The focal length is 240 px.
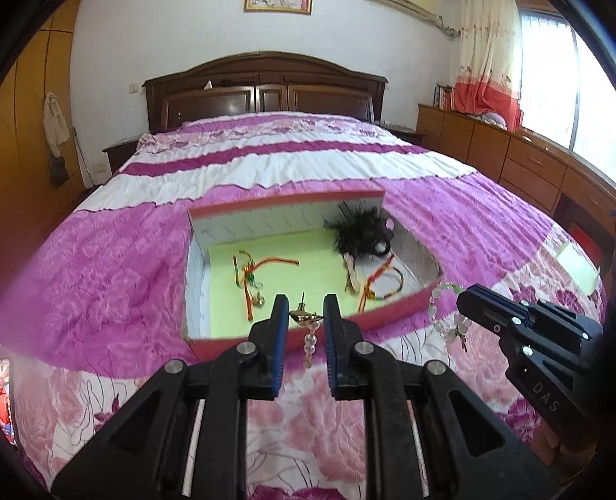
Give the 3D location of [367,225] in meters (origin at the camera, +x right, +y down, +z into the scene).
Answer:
(0.082, -0.026, 0.305)

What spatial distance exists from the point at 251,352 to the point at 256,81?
6.549 feet

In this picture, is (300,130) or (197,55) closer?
(300,130)

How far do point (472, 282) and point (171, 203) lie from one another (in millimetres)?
595

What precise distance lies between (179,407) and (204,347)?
141 millimetres

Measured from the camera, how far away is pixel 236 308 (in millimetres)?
254

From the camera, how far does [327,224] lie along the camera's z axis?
334 mm

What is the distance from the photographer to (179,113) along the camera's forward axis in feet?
4.646

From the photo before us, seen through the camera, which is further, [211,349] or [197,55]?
[197,55]

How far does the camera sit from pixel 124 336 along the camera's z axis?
0.200 metres

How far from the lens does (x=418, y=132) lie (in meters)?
2.027

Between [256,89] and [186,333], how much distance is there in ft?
6.115

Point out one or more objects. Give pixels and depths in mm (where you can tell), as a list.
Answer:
- red cardboard box (378, 318): 219 mm
- pearl dangle (309, 339)
- black feather hairpiece (359, 231): 313 mm
- pale hair clip (351, 273): 283 mm

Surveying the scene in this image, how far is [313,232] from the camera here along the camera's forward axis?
340 mm

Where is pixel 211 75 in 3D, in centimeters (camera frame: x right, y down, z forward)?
(-72.4, -132.2, 138.3)

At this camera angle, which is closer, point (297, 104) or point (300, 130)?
point (300, 130)

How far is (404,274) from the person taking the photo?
0.303 meters

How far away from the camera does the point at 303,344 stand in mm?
208
